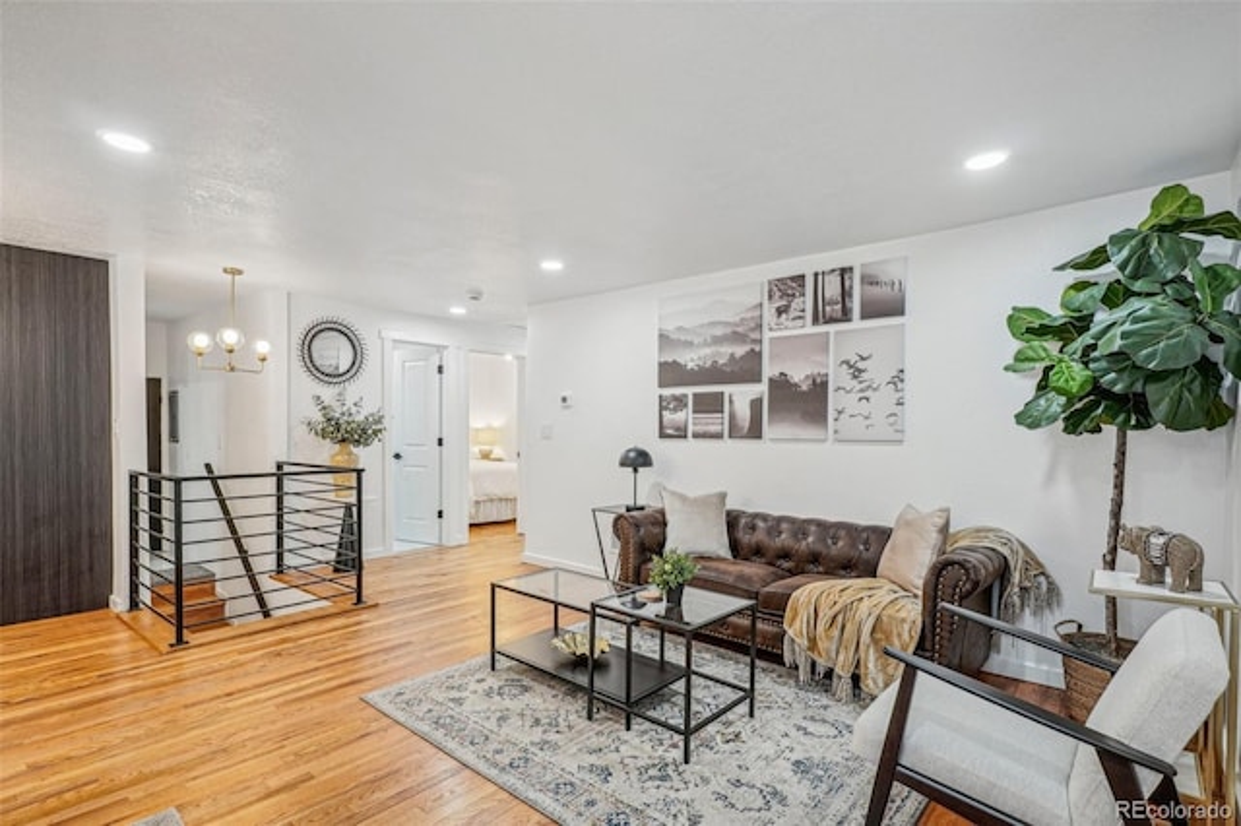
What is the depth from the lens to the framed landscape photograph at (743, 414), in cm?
441.4
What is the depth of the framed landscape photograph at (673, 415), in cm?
480.9
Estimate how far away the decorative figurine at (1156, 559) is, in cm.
238.9
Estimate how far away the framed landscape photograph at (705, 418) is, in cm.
461.3
